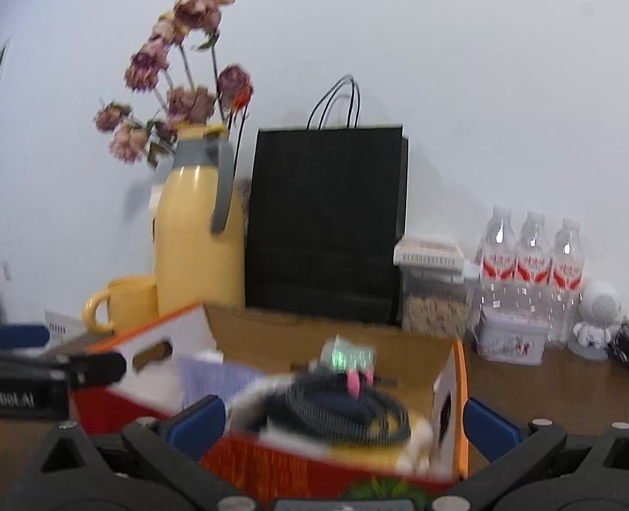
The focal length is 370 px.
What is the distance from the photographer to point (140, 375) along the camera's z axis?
1.097 ft

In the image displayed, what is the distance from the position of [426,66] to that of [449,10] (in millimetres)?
141

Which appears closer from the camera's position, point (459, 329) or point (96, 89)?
point (459, 329)

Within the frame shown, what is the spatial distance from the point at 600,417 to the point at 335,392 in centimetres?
34.0

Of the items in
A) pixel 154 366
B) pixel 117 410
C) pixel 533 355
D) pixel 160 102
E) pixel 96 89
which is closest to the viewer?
pixel 117 410

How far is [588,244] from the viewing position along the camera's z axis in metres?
0.52

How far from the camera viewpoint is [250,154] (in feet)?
2.38

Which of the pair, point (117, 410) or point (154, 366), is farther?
point (154, 366)

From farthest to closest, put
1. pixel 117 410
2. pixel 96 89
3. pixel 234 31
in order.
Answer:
pixel 96 89 → pixel 234 31 → pixel 117 410

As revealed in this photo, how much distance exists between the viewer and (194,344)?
43.8 cm

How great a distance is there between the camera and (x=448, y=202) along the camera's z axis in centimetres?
61.0

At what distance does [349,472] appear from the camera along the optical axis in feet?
0.57

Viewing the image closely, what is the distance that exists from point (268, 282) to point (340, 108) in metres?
0.35

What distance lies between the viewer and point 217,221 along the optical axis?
1.561 feet

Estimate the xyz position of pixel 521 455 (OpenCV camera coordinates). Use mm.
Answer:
(46, 43, 62)

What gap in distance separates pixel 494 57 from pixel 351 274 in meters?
0.48

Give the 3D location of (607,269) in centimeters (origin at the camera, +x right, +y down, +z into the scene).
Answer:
(53.4, 0.3, 51.2)

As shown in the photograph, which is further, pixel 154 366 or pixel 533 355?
pixel 533 355

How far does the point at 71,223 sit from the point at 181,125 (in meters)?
0.72

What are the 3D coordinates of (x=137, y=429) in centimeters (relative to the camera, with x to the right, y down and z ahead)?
(-4.6, 4.2, 7.7)

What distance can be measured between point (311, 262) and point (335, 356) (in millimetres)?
249

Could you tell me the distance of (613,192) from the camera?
1.619ft

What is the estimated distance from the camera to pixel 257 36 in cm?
68.9
